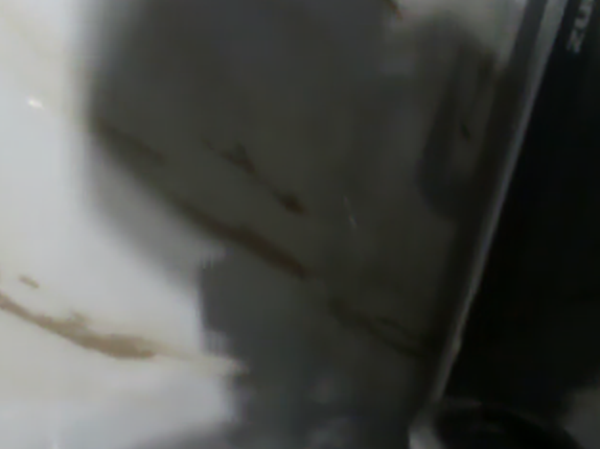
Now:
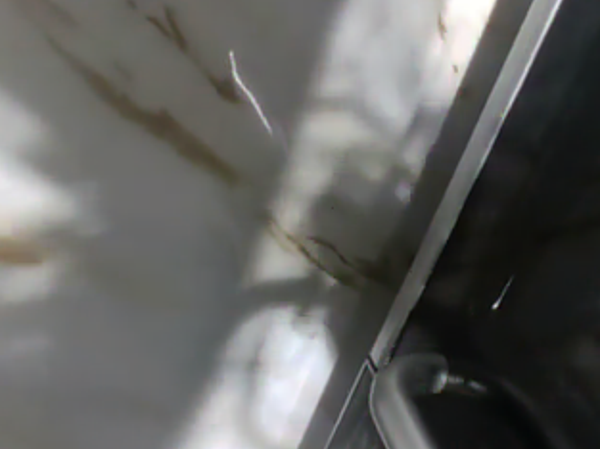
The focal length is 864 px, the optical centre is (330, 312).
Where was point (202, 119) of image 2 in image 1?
[274, 228]
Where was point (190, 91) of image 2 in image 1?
[263, 206]
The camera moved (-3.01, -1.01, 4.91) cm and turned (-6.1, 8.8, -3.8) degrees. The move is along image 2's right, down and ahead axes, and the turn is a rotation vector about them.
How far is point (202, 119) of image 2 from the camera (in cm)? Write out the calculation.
Same point in image 1: (274, 228)
Lens distortion: small
Without the rotation = (274, 228) rotated by (6.1, -8.8, 3.8) degrees = (145, 123)
Parallax in x = 145 − 202 = -57 px
Pixels from centre = 145 − 330 = -185 px
Depth = (focal length × move right − pixels from centre × move ahead) ÷ parallax = (864 × (-3.01) − (-185) × 4.91) ÷ (-57) = (-2600.64 − (-908.35)) ÷ (-57) = -1692.29 ÷ (-57) = 29.7 cm
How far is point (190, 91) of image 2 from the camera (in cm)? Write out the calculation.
Same point in image 1: (263, 206)
Lens distortion: small
Without the rotation = (263, 206) rotated by (6.1, -8.8, 3.8) degrees = (135, 98)
Parallax in x = 135 − 190 = -55 px
Pixels from centre = 135 − 330 = -195 px
Depth = (focal length × move right − pixels from centre × move ahead) ÷ parallax = (864 × (-3.01) − (-195) × 4.91) ÷ (-55) = (-2600.64 − (-957.45)) ÷ (-55) = -1643.19 ÷ (-55) = 29.9 cm
